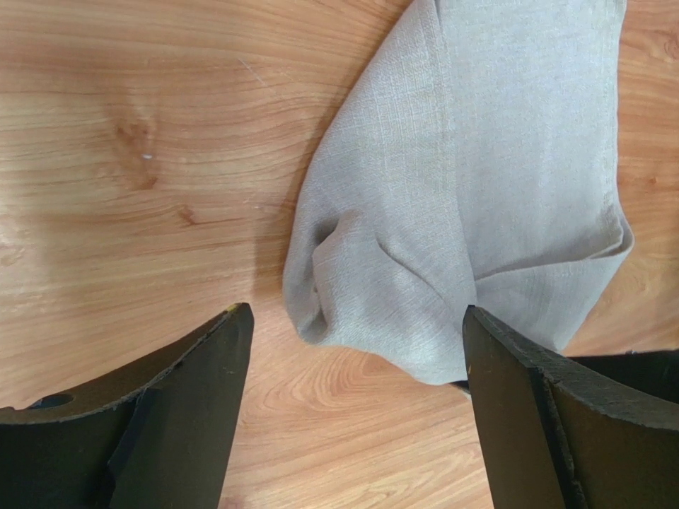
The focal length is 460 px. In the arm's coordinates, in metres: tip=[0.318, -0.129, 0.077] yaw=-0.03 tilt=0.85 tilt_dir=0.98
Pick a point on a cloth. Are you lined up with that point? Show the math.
Cloth: pixel (458, 207)
Where the gripper would land if lowered vertically: (280, 275)
Offset right in the picture ~ 0.099 m
Offset up in the picture ~ 0.028 m
Picture right, in the arm's axes = (cos(yaw), sin(yaw)) = (cos(-0.03), sin(-0.03)) = (1.000, -0.030)
Picture up, in the arm's axes = (-sin(yaw), cos(yaw)) = (0.030, 1.000)
Move = offset right * picture right + offset up * picture up = 0.099 * (1.000, -0.030) + 0.028 * (0.030, 1.000) = (0.100, 0.025) m
Target = tip + move = (0.318, -0.129) + (0.100, 0.025) = (0.418, -0.104) m
Distance to move = sqrt(0.100**2 + 0.025**2) = 0.103 m
Lined up (within 0.02 m)? 0.103 >= 0.02, so no
